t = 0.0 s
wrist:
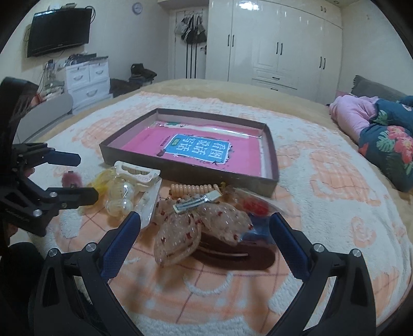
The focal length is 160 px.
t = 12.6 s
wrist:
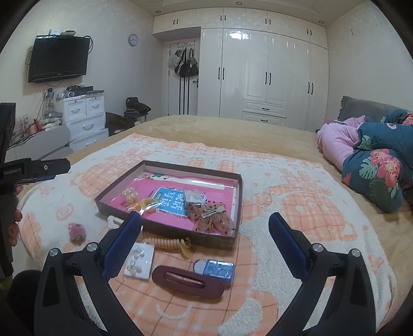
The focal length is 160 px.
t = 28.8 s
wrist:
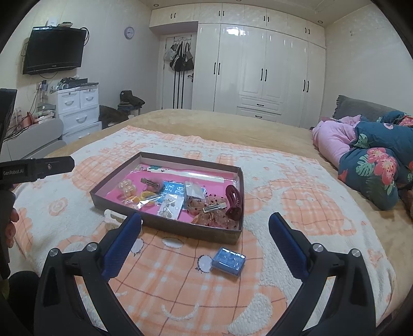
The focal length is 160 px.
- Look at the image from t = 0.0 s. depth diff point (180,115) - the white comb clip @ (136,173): 19.3 cm
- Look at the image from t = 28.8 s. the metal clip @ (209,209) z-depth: 27.9 cm
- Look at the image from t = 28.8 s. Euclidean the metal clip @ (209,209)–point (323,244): 24.7 cm
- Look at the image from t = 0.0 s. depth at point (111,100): 68.3 cm
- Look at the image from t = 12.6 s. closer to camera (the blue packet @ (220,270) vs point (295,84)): the blue packet @ (220,270)
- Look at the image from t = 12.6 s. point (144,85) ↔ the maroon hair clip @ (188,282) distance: 312.0 cm
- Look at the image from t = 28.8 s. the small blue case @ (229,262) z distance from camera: 18.9 cm
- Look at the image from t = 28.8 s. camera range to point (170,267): 19.2 cm
